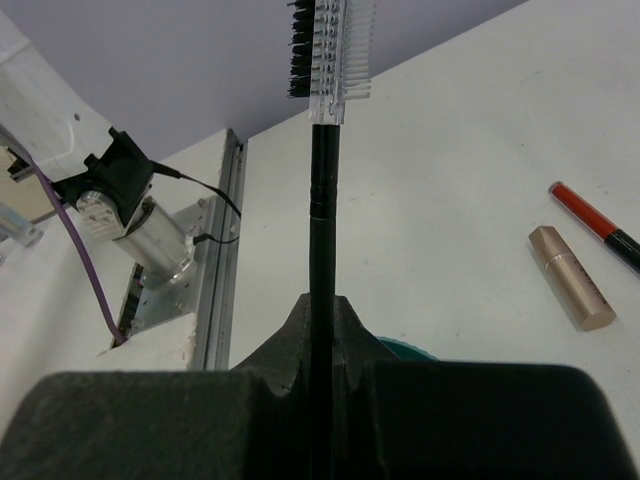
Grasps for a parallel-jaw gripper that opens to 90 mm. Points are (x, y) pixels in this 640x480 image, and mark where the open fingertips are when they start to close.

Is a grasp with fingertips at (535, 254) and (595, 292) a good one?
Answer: No

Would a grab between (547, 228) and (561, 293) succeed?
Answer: No

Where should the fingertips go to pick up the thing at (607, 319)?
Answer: [[535, 287], [598, 268]]

